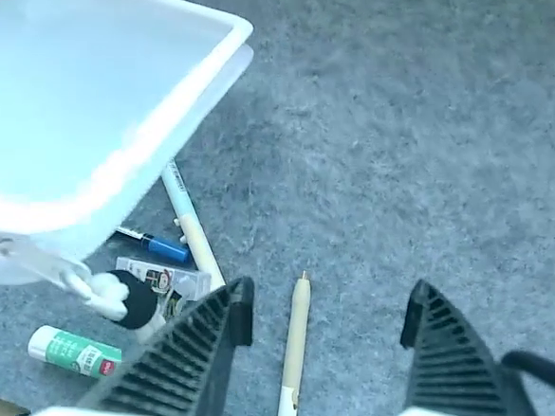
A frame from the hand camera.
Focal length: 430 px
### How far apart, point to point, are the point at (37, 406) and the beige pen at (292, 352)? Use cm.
16.1

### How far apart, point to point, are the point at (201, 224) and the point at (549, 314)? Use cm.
21.6

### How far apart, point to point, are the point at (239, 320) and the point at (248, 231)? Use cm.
16.3

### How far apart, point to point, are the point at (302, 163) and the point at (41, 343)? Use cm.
19.6

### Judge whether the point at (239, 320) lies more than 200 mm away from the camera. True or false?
false

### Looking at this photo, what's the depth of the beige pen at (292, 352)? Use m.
0.251

